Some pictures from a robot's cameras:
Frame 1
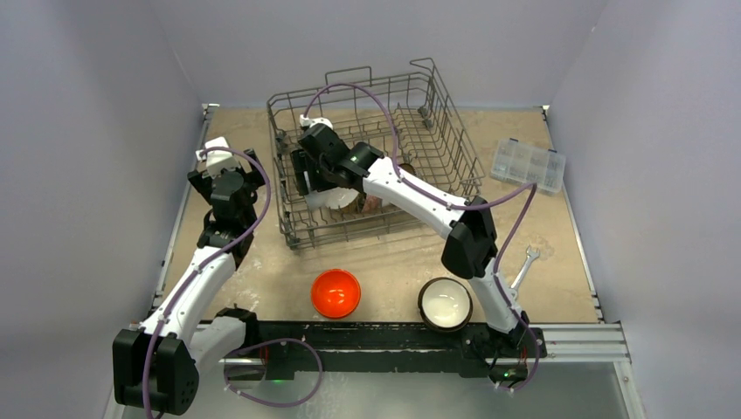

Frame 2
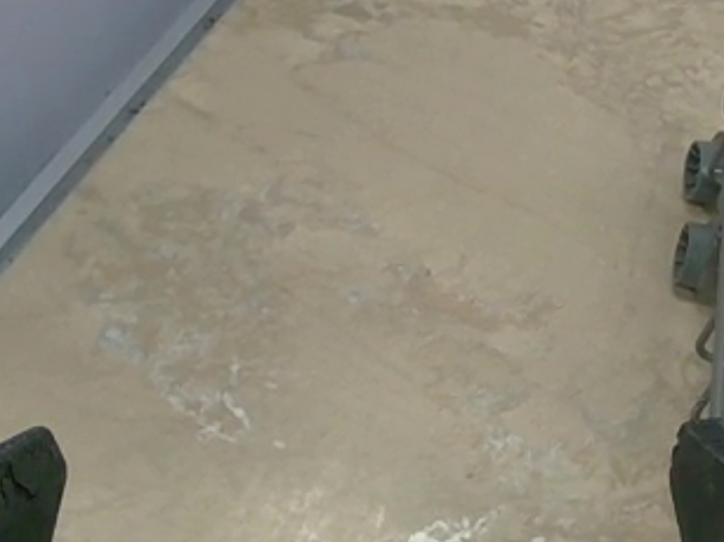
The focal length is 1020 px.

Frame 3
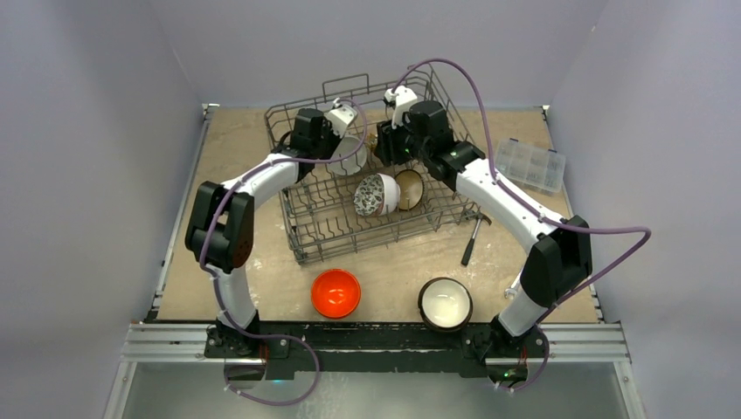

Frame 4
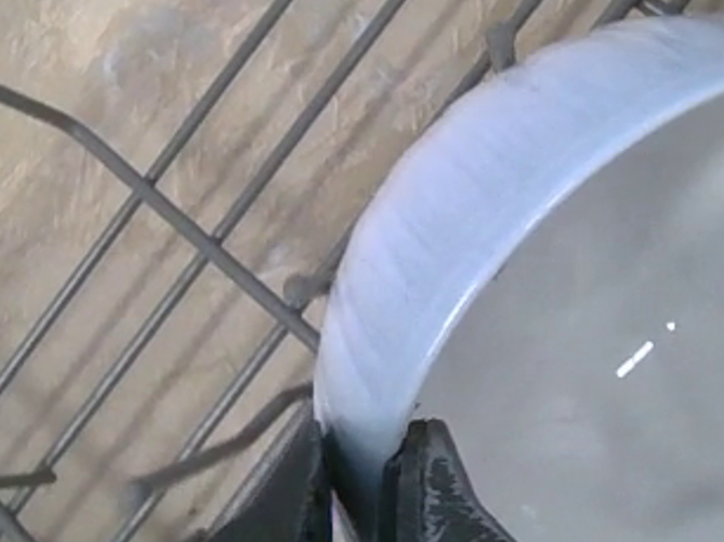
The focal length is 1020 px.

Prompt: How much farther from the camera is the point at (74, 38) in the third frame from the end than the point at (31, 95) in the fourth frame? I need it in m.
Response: 0.153 m

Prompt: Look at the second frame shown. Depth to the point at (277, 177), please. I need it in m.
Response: Approximately 0.449 m

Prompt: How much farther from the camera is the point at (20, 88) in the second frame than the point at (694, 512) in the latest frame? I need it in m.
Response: 0.261 m

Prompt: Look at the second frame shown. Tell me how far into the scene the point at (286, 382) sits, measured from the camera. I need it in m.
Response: Approximately 0.393 m

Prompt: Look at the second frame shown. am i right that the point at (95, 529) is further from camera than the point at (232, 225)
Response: Nope

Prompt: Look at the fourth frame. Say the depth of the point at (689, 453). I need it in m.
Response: Approximately 0.194 m

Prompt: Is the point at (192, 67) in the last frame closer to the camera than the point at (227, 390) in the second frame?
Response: Yep

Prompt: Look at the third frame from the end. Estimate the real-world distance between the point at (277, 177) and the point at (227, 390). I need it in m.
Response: Approximately 0.105 m

